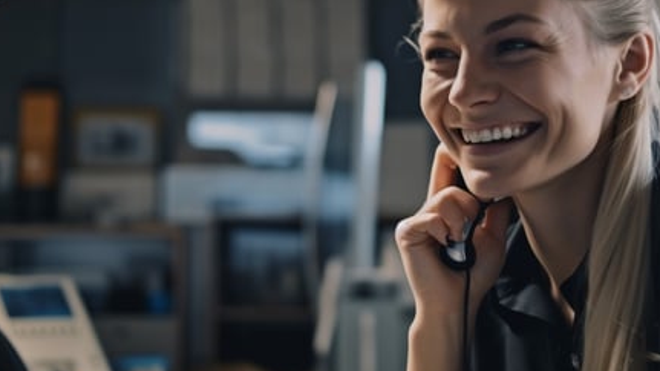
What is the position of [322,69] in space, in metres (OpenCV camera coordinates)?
(-0.04, -0.53, 4.89)

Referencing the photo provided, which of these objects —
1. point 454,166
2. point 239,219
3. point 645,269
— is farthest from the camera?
point 239,219

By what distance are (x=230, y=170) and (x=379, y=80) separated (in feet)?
8.27

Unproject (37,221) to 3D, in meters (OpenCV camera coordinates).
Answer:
(-1.29, 0.16, 4.77)

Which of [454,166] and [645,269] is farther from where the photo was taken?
[454,166]

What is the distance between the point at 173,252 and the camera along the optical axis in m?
4.63

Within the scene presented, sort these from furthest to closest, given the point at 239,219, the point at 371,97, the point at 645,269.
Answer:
the point at 239,219 > the point at 371,97 > the point at 645,269

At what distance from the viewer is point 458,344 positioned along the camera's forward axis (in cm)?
120

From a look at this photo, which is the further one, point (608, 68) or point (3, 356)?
point (3, 356)

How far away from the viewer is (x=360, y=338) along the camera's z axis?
8.45 ft

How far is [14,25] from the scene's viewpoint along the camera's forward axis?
4.96 meters

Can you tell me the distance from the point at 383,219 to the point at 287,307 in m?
0.58

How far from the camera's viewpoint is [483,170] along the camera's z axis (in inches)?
42.0

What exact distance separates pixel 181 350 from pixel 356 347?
185 centimetres

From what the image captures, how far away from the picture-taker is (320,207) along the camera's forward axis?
243 cm

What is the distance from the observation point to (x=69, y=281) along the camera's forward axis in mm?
2540

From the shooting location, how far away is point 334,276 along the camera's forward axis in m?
2.63

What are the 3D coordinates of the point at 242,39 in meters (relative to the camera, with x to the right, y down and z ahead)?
(-0.40, -0.68, 4.92)

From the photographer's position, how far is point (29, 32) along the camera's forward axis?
16.2 feet

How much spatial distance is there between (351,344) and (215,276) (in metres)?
2.06

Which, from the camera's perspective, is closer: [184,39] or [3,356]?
[3,356]

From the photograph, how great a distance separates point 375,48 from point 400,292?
2.44m

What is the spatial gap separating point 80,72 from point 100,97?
0.48ft
